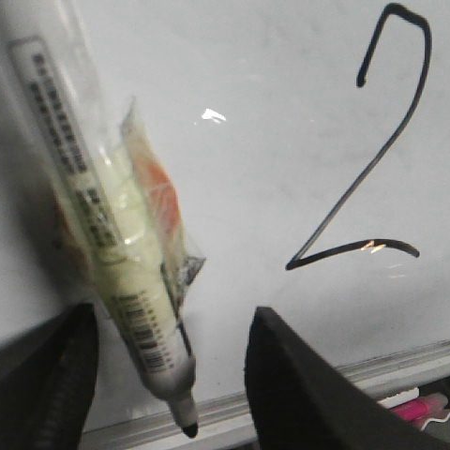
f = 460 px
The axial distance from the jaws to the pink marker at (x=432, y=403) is 24.7 centimeters.
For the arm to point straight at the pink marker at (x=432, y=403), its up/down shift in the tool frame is 25.7 centimeters down.
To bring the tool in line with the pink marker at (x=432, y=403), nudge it right.
